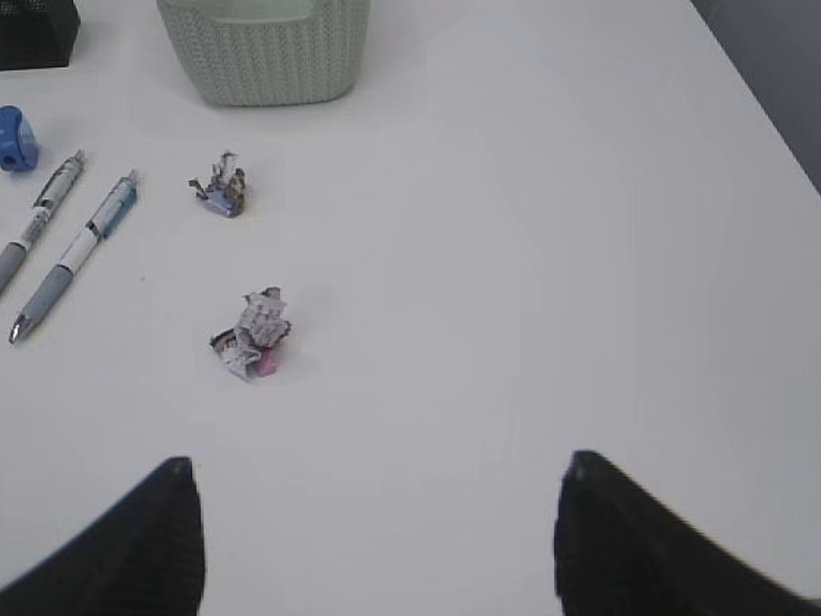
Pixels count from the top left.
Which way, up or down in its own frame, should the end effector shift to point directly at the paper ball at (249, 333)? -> Down.
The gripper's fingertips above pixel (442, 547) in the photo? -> Yes.
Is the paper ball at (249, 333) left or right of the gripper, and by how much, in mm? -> Left 63 mm.
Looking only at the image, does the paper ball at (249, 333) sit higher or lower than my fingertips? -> Higher.
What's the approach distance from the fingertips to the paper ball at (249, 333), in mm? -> 248 mm.
